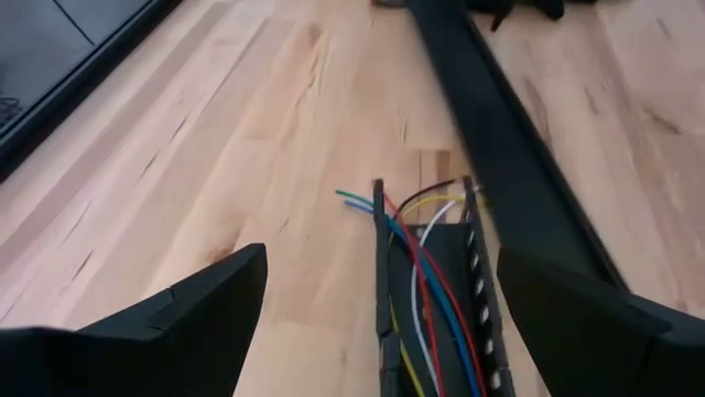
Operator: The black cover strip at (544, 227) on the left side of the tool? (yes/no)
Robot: no
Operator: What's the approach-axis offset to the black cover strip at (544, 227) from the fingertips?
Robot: 9.6 centimetres in the pointing direction.
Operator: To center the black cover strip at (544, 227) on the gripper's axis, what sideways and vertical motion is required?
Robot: Move the gripper 10.2 centimetres right and 3.1 centimetres down.
